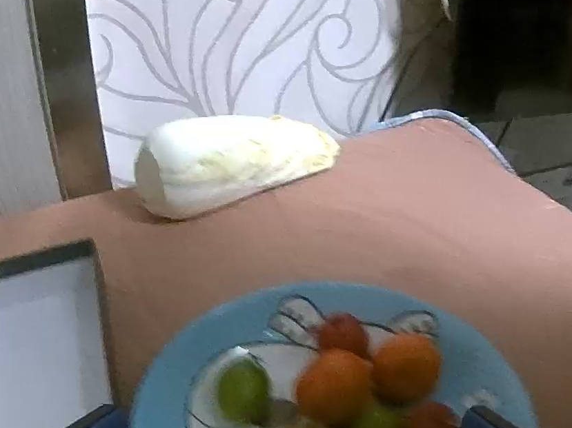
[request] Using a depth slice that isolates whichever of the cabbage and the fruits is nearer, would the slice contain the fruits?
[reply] yes
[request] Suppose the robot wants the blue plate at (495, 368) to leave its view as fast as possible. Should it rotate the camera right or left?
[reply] left
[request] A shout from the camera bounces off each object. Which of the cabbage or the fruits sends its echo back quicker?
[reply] the fruits
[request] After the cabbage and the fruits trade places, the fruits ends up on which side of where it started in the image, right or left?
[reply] left
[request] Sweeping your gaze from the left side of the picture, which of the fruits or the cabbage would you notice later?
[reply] the fruits
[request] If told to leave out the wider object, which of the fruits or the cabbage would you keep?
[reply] the fruits
